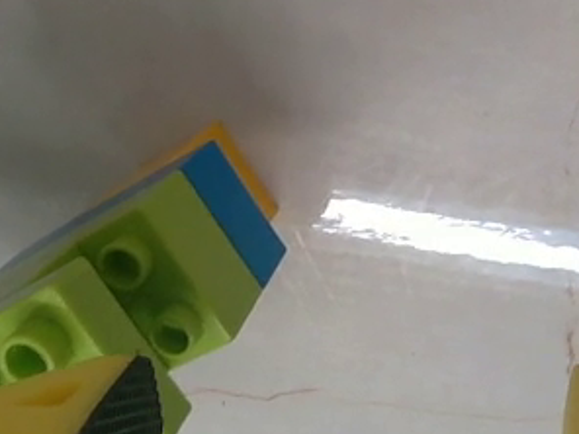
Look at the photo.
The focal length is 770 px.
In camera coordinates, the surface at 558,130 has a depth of 0.192m.
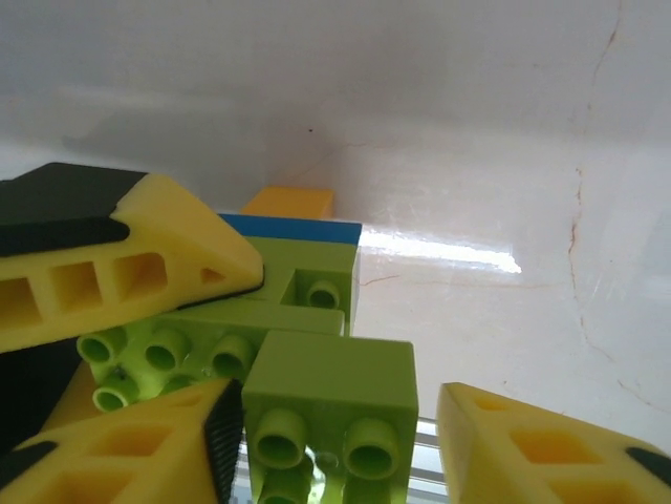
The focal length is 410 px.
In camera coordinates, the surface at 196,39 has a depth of 0.168m.
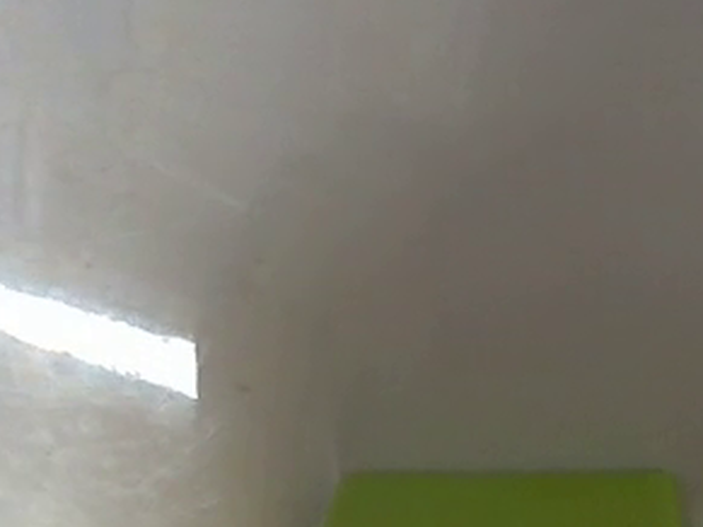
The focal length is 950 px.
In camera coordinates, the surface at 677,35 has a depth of 0.071m.
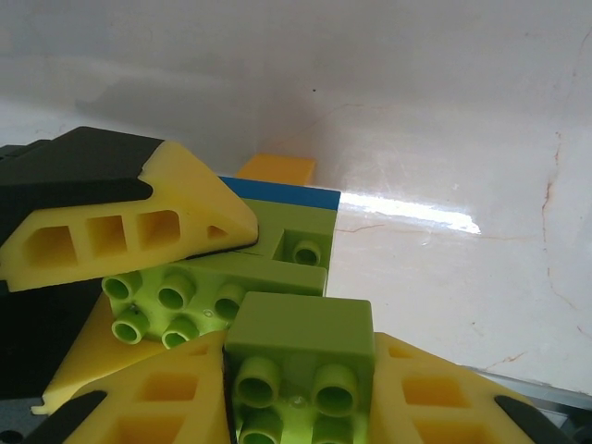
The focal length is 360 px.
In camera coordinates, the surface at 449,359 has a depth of 0.227m.
